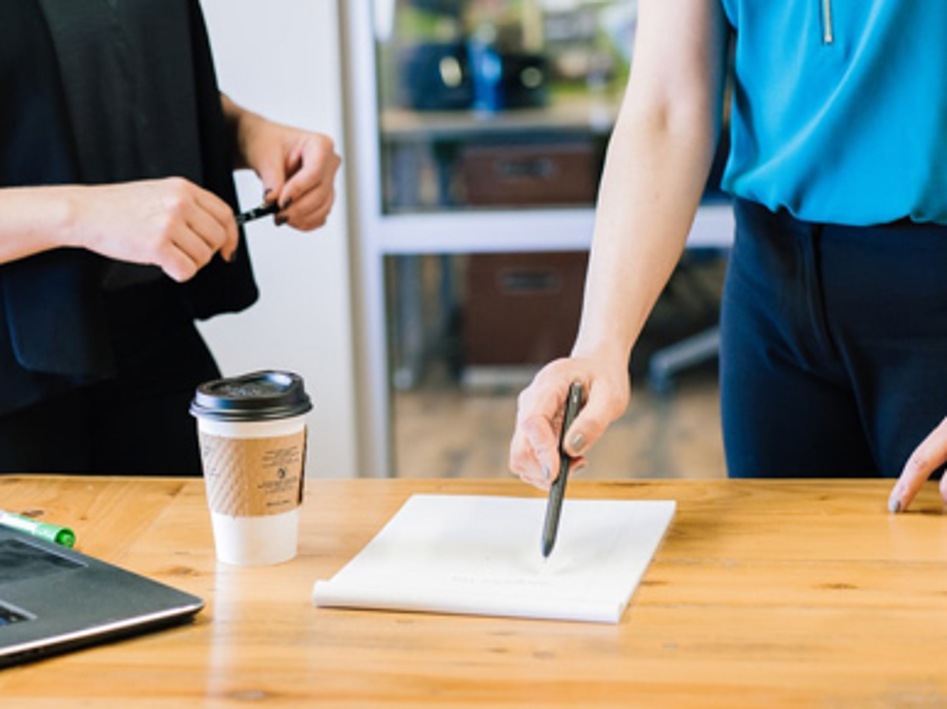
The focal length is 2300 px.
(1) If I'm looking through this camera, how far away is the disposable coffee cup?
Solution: Depth: 169 cm.
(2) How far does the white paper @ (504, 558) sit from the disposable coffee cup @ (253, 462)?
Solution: Looks like 20 cm.
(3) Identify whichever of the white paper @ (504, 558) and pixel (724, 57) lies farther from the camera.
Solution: Farther: pixel (724, 57)
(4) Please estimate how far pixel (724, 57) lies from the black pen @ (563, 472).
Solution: Around 47 cm.
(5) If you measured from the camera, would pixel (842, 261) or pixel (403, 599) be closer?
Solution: It looks like pixel (403, 599) is nearer.
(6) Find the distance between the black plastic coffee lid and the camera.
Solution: I'd estimate 168 cm.
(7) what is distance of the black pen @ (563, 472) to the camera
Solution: That's 171 cm.
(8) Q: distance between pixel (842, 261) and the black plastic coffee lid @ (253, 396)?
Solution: I'd say 54 cm.
